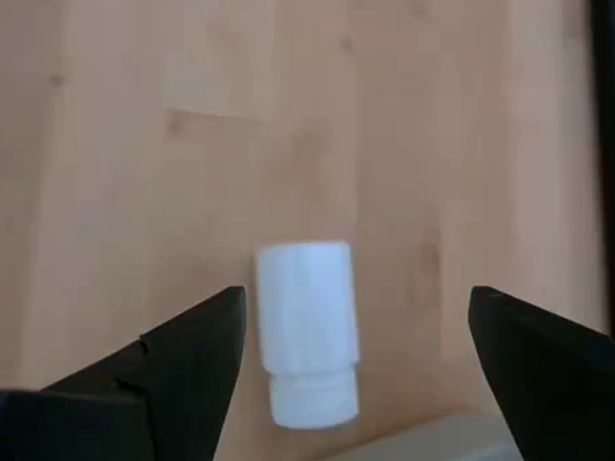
is pixel (364, 85) behind pixel (510, 427) depth-wise
[A] No
[B] Yes
[B]
What is the direct line distance between pixel (493, 355) and pixel (64, 112)?
[A] 588 millimeters
[B] 188 millimeters
[C] 333 millimeters
[B]
please estimate depth for pixel (267, 68)
[A] 68 millimeters
[B] 120 millimeters
[C] 39 millimeters
[D] 211 millimeters
[D]
Is pixel (404, 73) nearer than 94 millimeters to the camera or not?
[A] Yes
[B] No
[B]
Say which is more distant from the camera: pixel (493, 355) or pixel (529, 265).
[A] pixel (493, 355)
[B] pixel (529, 265)
[B]
If I'm looking through this camera, how far away is pixel (64, 112)?
[A] 184 millimeters
[B] 384 millimeters
[C] 88 millimeters
[D] 802 millimeters
[A]
